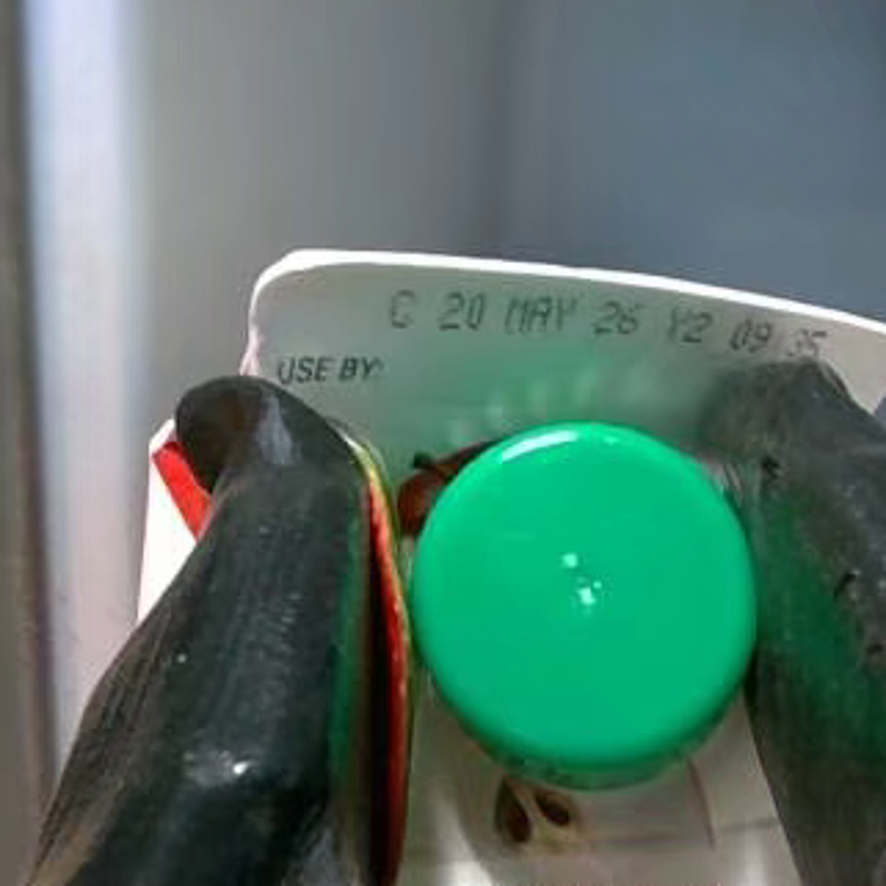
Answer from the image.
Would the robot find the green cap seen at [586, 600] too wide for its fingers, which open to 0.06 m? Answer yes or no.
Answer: no
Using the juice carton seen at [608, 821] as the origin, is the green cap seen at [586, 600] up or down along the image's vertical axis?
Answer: up
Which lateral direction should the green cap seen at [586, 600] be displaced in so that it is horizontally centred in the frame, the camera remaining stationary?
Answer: left
